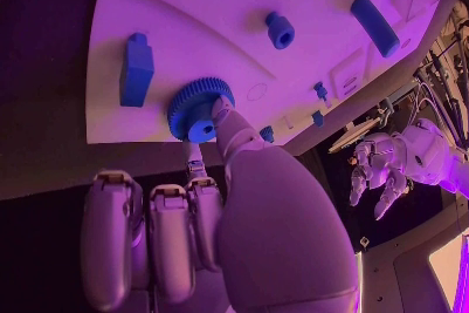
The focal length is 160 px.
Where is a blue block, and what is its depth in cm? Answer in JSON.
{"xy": [136, 68], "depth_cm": 5.4}
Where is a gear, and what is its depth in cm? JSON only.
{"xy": [200, 108], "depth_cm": 11.6}
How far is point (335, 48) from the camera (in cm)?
12.3
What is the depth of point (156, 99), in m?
0.11
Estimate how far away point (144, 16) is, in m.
0.06
